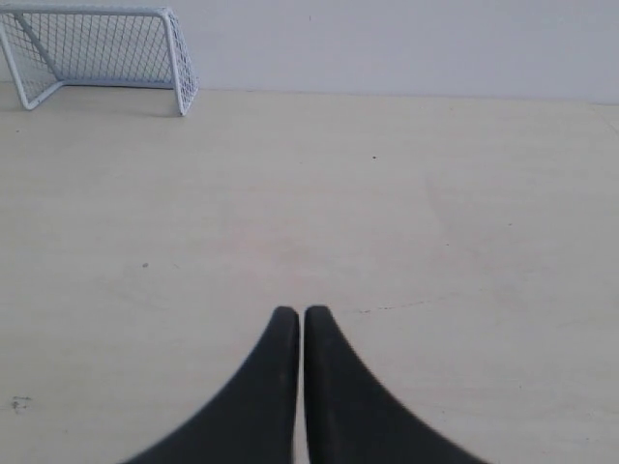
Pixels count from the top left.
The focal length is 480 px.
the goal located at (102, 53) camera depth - 626 millimetres
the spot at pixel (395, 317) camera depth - 343 millimetres
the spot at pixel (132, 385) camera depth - 297 millimetres
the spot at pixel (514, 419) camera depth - 283 millimetres
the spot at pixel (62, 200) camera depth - 449 millimetres
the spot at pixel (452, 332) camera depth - 333 millimetres
